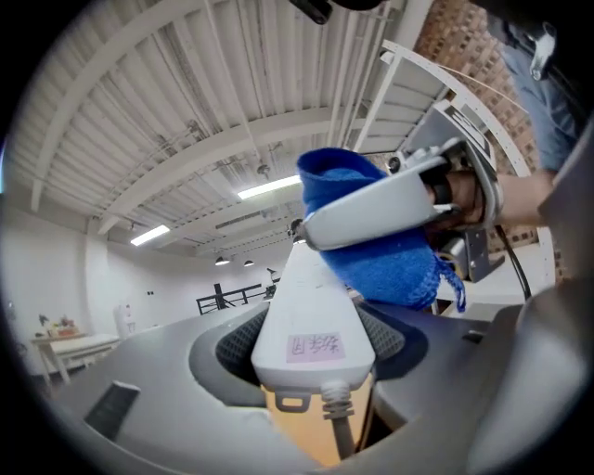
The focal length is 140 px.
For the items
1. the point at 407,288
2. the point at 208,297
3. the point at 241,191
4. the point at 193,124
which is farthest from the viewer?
the point at 208,297

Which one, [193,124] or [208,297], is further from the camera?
[208,297]

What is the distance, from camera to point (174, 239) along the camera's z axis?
276.8 cm

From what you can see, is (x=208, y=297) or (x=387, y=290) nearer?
(x=387, y=290)

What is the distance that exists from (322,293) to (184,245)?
16.456ft

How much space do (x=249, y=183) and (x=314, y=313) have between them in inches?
112.84

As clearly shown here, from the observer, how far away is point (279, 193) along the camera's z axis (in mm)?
2956

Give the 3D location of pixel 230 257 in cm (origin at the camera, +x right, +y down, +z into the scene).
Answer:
(-242.0, 75.1, 424.8)

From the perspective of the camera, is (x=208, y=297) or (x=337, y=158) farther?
(x=208, y=297)

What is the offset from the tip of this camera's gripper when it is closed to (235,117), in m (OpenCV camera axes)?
(-0.842, -1.473, 1.182)

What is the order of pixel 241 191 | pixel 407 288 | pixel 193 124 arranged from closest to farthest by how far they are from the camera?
1. pixel 407 288
2. pixel 193 124
3. pixel 241 191

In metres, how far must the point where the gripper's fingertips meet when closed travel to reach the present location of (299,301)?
0.02

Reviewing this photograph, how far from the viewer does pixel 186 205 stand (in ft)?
7.61

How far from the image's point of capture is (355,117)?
4.644 feet

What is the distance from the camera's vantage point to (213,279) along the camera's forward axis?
4.01 metres

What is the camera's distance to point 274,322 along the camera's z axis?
0.08 meters

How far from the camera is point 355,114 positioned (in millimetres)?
1386

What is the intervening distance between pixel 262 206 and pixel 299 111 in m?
1.99

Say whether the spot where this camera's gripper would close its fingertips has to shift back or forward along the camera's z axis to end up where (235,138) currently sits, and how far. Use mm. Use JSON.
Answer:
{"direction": "forward", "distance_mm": 1255}

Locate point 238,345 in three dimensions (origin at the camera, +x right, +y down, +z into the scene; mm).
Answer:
(-36, 62, 61)

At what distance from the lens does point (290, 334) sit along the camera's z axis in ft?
0.23

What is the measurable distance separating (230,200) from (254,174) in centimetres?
87.9

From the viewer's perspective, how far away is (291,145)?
1.97 meters

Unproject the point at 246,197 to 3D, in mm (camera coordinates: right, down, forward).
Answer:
(-900, -584, 2042)

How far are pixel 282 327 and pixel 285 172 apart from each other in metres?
2.80

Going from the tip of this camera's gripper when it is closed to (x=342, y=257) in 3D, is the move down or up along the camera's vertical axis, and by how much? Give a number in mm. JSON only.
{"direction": "up", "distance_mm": 40}

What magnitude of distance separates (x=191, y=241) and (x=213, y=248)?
676mm
